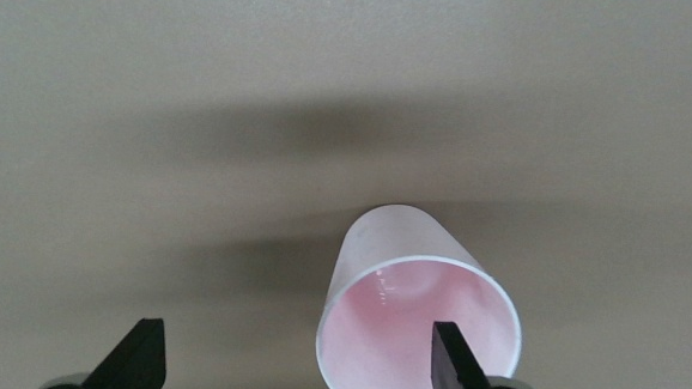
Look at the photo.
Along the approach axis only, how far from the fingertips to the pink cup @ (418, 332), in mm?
66 mm.
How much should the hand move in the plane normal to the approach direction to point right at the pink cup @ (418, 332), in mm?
Right by 55 mm, then down by 32 mm.
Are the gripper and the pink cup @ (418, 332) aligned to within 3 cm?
No.
